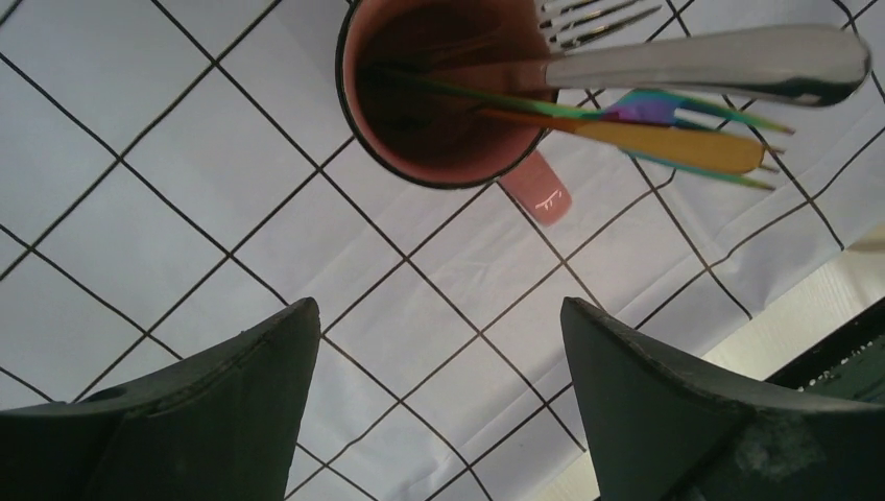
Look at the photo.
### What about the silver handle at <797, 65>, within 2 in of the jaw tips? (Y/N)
N

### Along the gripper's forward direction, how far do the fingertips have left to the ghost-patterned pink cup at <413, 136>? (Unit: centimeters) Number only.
14.3

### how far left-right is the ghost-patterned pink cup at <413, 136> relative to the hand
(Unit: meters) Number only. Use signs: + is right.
-0.016

